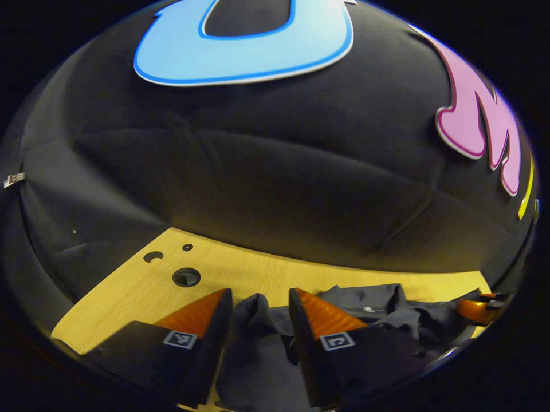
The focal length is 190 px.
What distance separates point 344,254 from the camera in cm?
31.6

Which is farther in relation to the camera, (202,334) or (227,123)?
(227,123)

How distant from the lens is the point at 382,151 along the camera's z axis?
0.17 meters

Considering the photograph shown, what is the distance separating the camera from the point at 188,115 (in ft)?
0.60

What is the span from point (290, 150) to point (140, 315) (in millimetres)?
342

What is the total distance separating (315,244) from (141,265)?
0.34 meters

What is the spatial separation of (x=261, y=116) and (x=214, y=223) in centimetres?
24.0

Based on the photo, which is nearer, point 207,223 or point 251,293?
point 251,293

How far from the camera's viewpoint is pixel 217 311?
9.8 cm

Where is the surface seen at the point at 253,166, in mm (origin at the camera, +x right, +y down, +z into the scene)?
(-26, -56, 222)

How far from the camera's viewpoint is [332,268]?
35.5 centimetres

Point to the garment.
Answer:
(263, 331)

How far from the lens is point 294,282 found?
0.32 m

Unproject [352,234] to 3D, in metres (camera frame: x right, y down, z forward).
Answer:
(0.125, 0.051, 0.271)

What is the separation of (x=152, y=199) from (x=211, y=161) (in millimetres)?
203

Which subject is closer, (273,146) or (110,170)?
(273,146)

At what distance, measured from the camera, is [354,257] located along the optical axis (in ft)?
1.04

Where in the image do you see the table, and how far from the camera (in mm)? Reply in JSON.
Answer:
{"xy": [126, 292], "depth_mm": 203}

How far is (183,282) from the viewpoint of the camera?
0.27 meters
